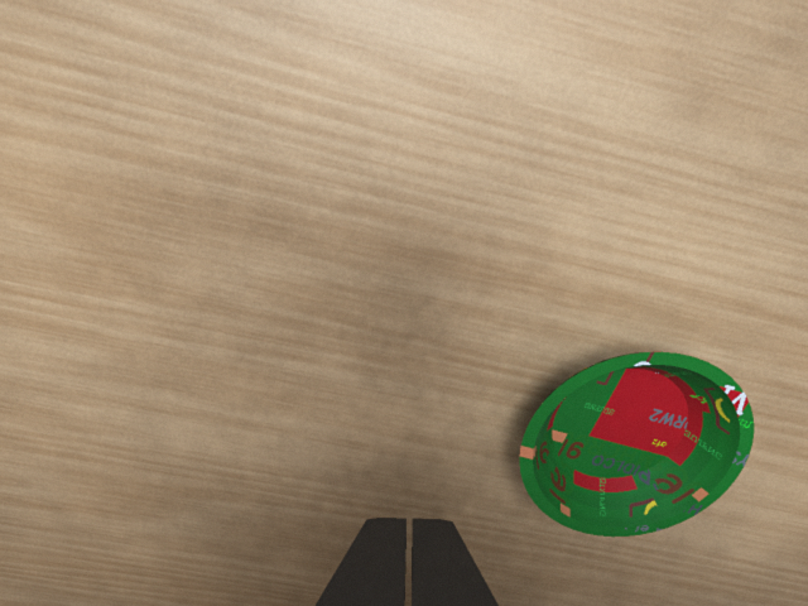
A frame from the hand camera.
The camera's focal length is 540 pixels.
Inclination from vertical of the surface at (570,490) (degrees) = 36 degrees
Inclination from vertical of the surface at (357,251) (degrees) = 90 degrees
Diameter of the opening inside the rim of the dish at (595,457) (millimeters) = 49 mm
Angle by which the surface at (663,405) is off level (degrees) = 0 degrees
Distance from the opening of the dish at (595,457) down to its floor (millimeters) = 10 mm
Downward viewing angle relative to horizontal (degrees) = 65 degrees
